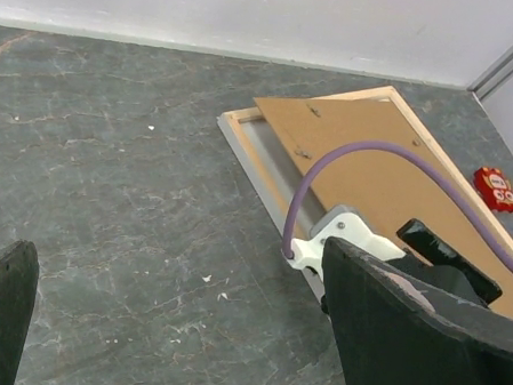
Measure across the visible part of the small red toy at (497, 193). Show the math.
True size ≈ 7.4 cm
Endpoints: (482, 168), (510, 212)
Apparent size = √((510 - 482)² + (212 - 168)²) = 52 px
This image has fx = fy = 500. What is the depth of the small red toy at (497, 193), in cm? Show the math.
Depth = focal length × true size / apparent size = 500 × 7.4 / 52 = 71.2 cm
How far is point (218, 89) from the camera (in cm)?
68.6
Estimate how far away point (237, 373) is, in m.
0.47
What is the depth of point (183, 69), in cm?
68.8
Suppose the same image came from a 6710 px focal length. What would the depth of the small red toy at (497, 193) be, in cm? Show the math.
Depth = focal length × true size / apparent size = 6710 × 7.4 / 52 = 954.9 cm
